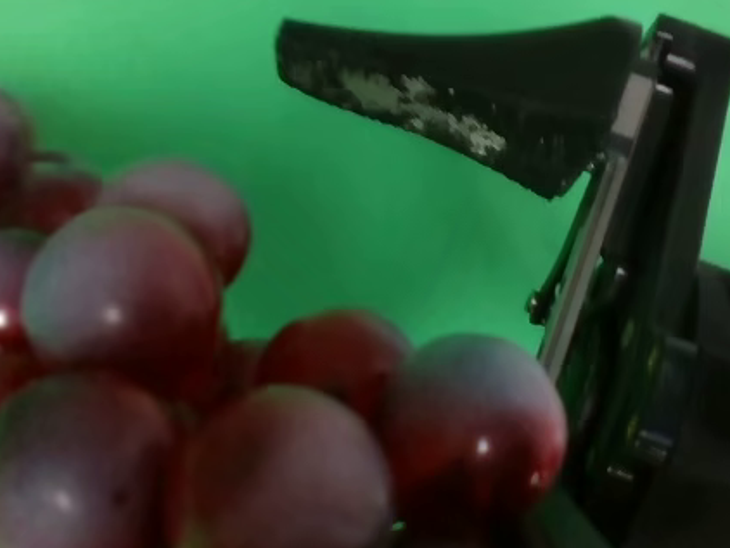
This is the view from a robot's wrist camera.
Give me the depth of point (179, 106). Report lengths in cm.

Somewhere near 40.2 cm.

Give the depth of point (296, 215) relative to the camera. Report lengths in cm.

I'd estimate 43.5 cm.

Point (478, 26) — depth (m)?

The camera is 0.494 m from point (478, 26).

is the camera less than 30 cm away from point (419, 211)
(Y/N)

N.

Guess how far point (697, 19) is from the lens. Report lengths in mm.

The camera is 588 mm from point (697, 19).

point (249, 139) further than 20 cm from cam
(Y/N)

Y.

